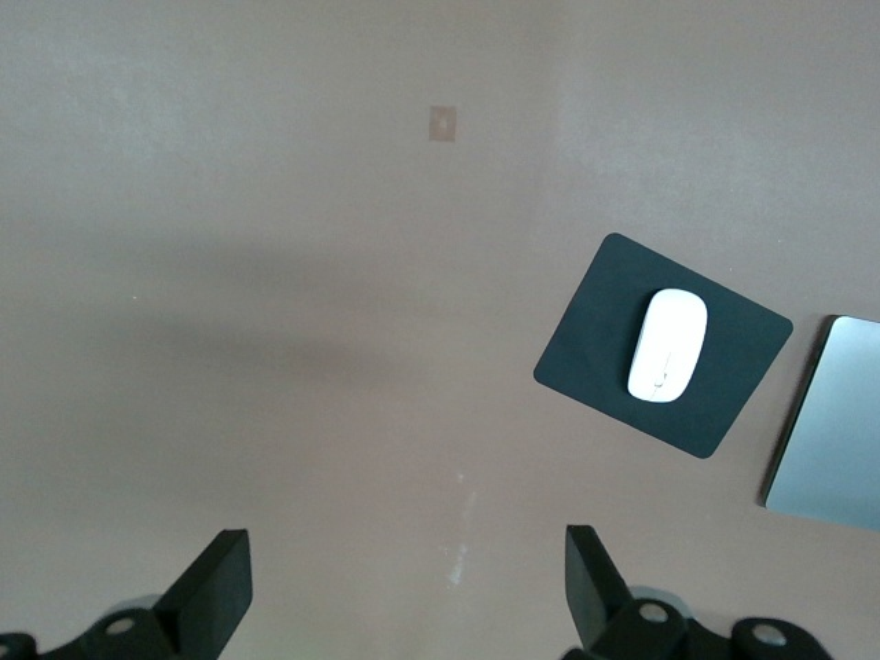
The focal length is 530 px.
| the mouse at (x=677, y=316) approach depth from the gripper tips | 33.4 cm |
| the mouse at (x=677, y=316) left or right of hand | right |
